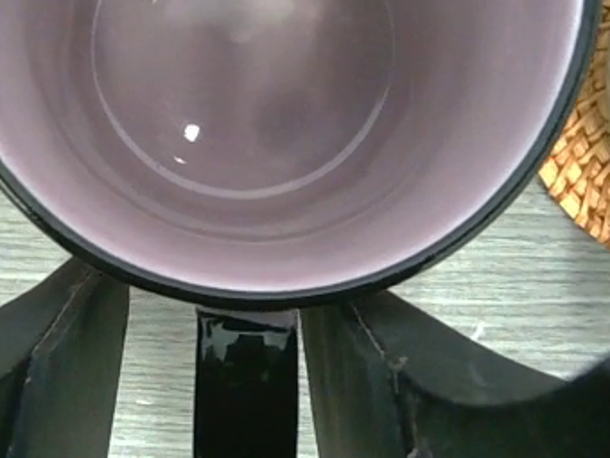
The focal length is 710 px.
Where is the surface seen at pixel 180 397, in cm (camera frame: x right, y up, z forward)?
(-3.4, -4.5, 19.1)

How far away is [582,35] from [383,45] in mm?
52

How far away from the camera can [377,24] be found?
0.140m

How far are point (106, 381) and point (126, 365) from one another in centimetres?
6.6

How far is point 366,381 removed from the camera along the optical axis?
8.4 cm

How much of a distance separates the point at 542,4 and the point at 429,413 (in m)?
0.063

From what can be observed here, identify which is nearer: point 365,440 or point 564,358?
point 365,440

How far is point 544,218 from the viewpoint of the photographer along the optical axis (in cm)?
19.7

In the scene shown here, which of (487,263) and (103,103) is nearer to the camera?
(103,103)

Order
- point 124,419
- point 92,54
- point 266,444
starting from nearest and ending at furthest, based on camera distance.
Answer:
1. point 266,444
2. point 92,54
3. point 124,419

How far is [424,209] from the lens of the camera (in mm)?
104

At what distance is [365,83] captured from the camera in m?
0.142

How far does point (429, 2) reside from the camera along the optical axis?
127mm

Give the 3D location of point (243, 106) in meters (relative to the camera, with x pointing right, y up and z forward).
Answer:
(-0.013, 0.025, 0.143)

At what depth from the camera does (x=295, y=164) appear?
0.143 meters

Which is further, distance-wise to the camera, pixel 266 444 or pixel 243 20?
pixel 243 20

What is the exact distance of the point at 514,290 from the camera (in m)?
0.198

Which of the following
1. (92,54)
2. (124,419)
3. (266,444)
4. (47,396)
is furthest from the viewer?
(124,419)

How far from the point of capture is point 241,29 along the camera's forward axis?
0.142 metres

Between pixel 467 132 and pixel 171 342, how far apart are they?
108 mm

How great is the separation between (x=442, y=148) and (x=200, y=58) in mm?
55

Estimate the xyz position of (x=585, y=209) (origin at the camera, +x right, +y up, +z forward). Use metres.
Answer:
(0.073, 0.006, 0.193)

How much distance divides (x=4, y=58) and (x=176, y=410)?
11.6cm
